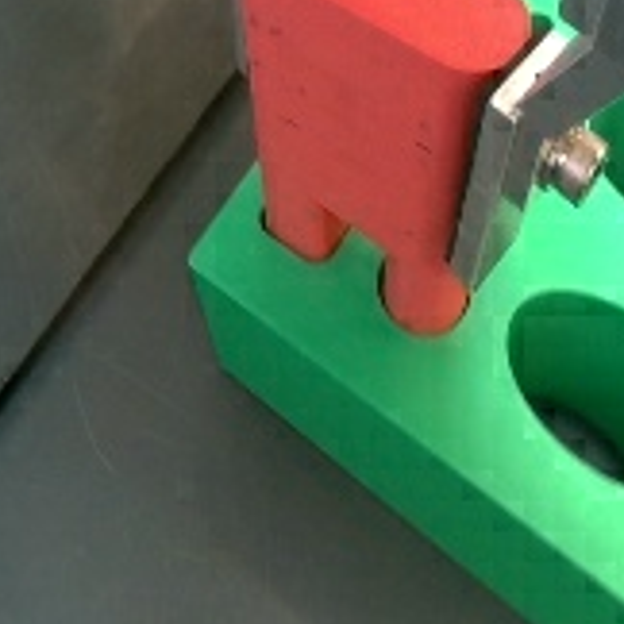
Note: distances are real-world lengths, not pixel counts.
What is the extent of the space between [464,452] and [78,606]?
12.7 cm

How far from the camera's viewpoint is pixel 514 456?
151 mm

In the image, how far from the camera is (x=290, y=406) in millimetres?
199

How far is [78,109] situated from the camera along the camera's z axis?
236 millimetres

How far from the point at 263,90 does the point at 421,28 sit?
0.05 m

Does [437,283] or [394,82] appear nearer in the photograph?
[394,82]

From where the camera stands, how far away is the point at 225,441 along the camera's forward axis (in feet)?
0.70

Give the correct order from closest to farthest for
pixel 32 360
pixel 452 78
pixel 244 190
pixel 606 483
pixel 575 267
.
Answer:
pixel 452 78
pixel 606 483
pixel 575 267
pixel 244 190
pixel 32 360

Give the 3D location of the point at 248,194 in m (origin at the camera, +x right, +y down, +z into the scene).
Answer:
(-0.020, -0.028, 0.192)

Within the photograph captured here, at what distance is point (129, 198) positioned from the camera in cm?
25.3

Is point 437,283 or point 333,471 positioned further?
point 333,471

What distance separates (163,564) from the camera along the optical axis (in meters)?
0.20

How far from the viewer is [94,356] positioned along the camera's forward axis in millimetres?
232

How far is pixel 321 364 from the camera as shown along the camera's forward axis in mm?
166

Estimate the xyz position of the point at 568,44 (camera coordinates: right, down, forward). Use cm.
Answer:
(4.5, -3.5, 10.3)

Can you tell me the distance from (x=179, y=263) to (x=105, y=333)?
0.04 meters

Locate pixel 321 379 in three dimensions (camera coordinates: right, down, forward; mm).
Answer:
(3, 14, 170)

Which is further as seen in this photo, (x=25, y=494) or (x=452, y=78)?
(x=25, y=494)

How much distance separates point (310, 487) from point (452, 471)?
0.06 meters

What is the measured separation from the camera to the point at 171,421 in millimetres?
218

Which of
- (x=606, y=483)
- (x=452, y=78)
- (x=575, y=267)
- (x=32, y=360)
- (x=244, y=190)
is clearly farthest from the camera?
(x=32, y=360)

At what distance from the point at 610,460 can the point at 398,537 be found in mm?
72

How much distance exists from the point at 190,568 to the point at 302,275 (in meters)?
0.08
